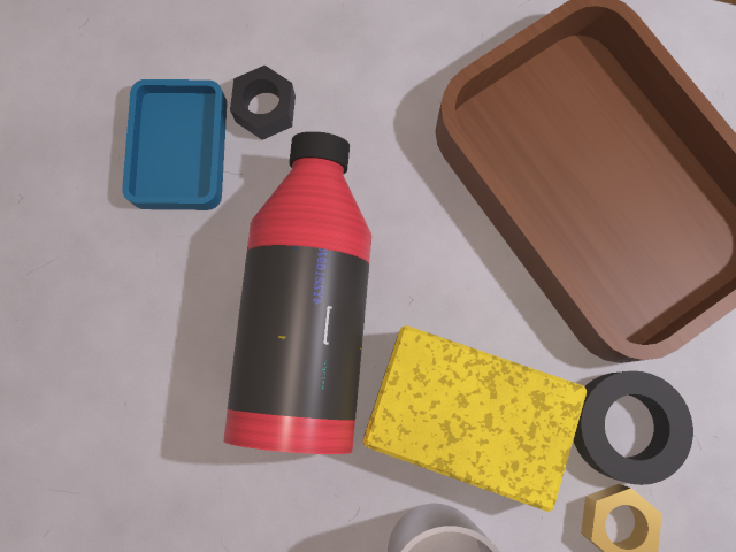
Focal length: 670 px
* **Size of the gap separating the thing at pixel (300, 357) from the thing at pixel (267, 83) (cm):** 2.2
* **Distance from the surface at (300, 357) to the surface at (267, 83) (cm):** 16.3
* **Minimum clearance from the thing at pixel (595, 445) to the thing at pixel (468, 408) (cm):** 0.4
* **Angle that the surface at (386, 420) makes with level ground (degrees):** 0
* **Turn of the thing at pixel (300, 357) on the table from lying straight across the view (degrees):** 85
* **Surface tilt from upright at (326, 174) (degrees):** 53
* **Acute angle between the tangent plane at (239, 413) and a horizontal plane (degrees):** 44
